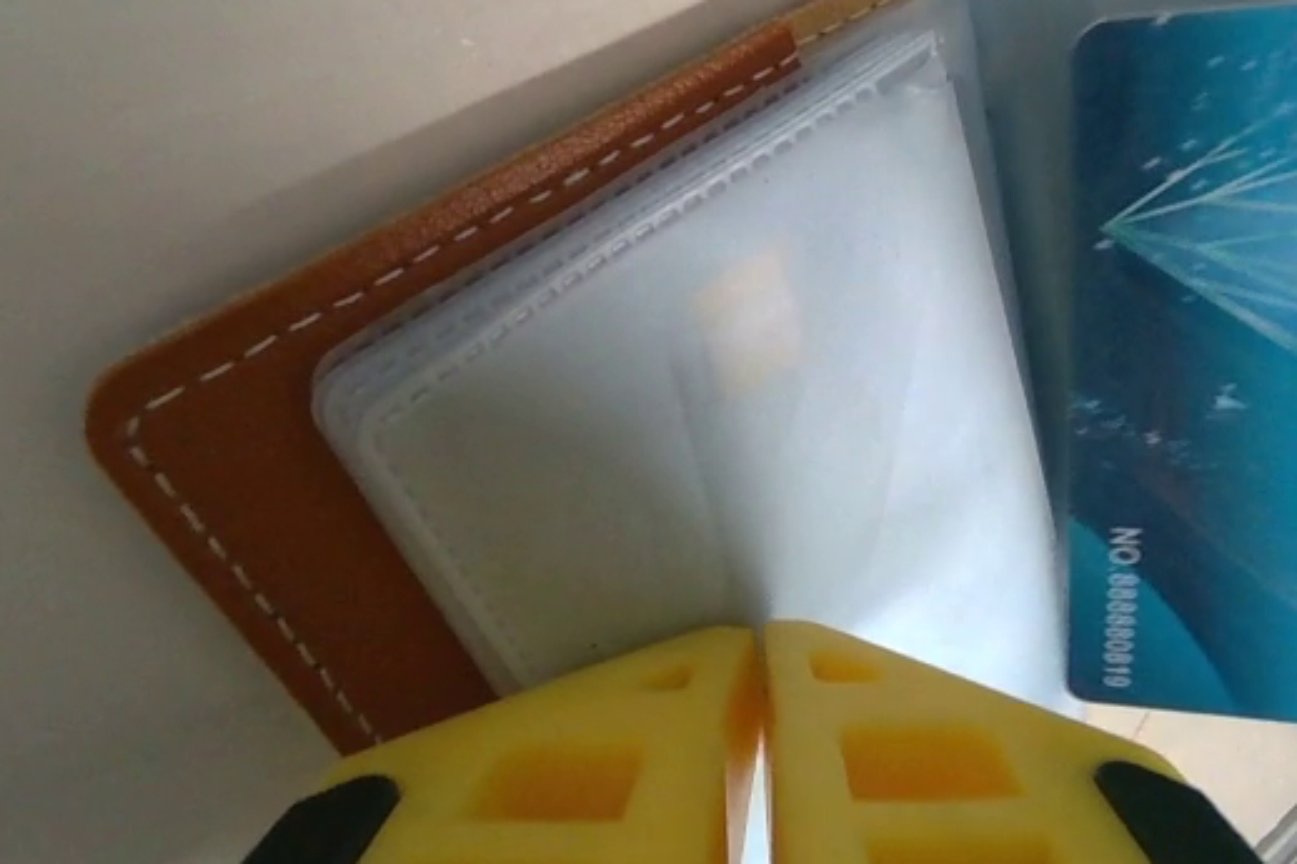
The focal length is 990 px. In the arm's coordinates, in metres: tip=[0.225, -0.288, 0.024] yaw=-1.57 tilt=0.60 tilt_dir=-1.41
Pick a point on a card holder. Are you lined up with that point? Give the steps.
Card holder: pixel (251, 504)
Where the gripper would land if lowered straight down: (692, 615)
Error right in the image ~ -0.038 m
Error up in the image ~ 0.028 m
Image right, in the arm's axes = (cos(yaw), sin(yaw)) = (cos(-1.57), sin(-1.57)) = (0.001, -1.000)
Image up, in the arm's axes = (-sin(yaw), cos(yaw)) = (1.000, 0.001)
Move = error right * image right + error up * image up = -0.038 * (0.001, -1.000) + 0.028 * (1.000, 0.001) = (0.028, 0.038) m
New position = tip + move = (0.225, -0.288) + (0.028, 0.038) = (0.253, -0.250) m
Distance to move = sqrt(0.028**2 + 0.038**2) = 0.047 m
Lined up (within 0.02 m)? 0.047 >= 0.02, so no
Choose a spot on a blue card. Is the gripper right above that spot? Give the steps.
Blue card: pixel (1290, 429)
Where the gripper would land if lowered straight down: (692, 615)
Error right in the image ~ 0.046 m
Error up in the image ~ 0.022 m
Image right, in the arm's axes = (cos(yaw), sin(yaw)) = (cos(-1.57), sin(-1.57)) = (0.001, -1.000)
Image up, in the arm's axes = (-sin(yaw), cos(yaw)) = (1.000, 0.001)
Move = error right * image right + error up * image up = 0.046 * (0.001, -1.000) + 0.022 * (1.000, 0.001) = (0.022, -0.046) m
New position = tip + move = (0.225, -0.288) + (0.022, -0.046) = (0.247, -0.334) m
Distance to move = sqrt(0.022**2 + (-0.046)**2) = 0.051 m
Lined up (within 0.02 m)? 0.051 >= 0.02, so no
